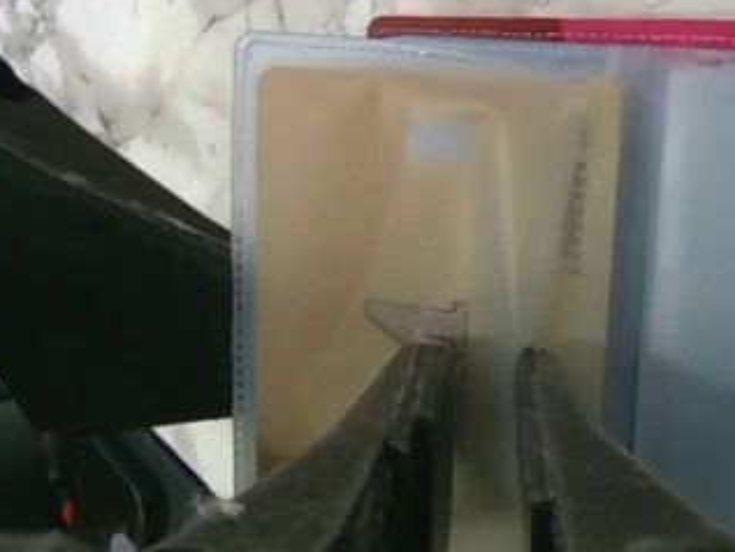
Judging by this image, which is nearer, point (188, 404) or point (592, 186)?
point (592, 186)

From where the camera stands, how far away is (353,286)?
152mm

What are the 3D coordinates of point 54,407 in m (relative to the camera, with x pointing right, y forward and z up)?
(-0.053, 0.183, -0.022)

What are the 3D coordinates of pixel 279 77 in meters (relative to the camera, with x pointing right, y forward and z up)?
(-0.012, 0.147, 0.029)

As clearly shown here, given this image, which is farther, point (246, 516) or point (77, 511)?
point (77, 511)

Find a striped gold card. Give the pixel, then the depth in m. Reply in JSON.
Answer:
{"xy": [411, 191], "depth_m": 0.148}

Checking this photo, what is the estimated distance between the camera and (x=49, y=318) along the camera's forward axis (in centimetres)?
17.1

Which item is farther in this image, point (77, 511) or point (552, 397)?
point (77, 511)

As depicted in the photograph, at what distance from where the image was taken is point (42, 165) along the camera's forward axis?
156 mm

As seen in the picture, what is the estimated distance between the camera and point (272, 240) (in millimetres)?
153

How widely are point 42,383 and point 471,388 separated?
0.249ft

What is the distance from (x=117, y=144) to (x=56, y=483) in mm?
145

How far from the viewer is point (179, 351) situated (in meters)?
0.169

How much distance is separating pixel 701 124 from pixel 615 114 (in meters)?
0.014

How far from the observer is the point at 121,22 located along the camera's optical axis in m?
0.351

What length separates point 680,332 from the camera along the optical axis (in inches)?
5.39

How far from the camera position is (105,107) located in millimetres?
373
